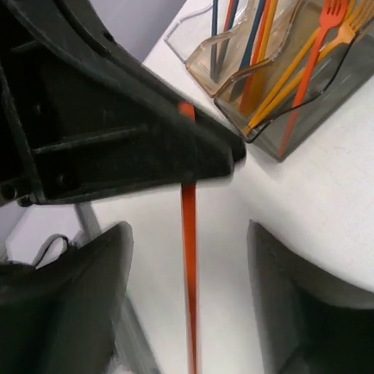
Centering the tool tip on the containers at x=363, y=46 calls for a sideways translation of 14.5 cm right.
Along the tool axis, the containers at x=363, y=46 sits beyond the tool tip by 20.4 cm.
